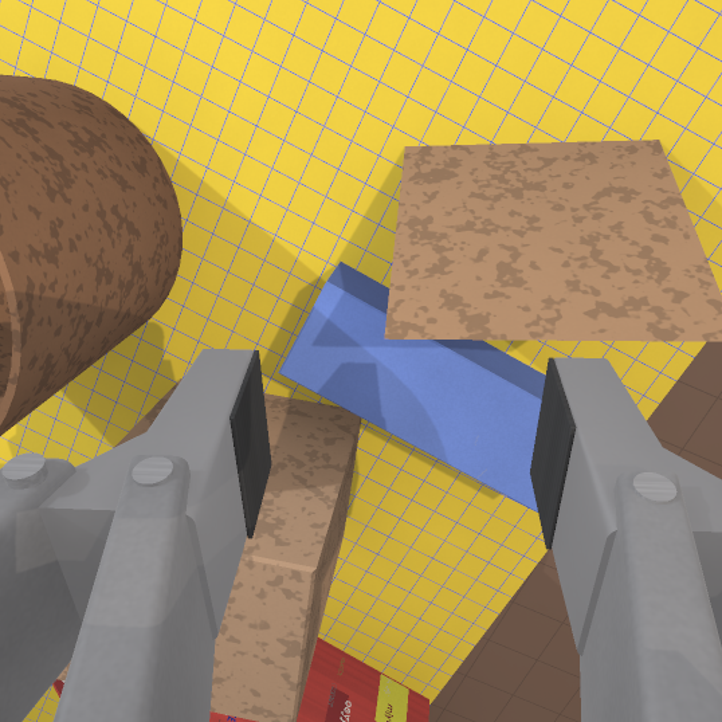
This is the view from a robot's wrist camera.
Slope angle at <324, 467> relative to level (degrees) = 90
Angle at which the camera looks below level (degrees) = 67
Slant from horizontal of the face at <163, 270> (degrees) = 89
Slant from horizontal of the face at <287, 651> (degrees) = 0
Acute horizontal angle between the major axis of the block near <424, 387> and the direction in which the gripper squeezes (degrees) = 28
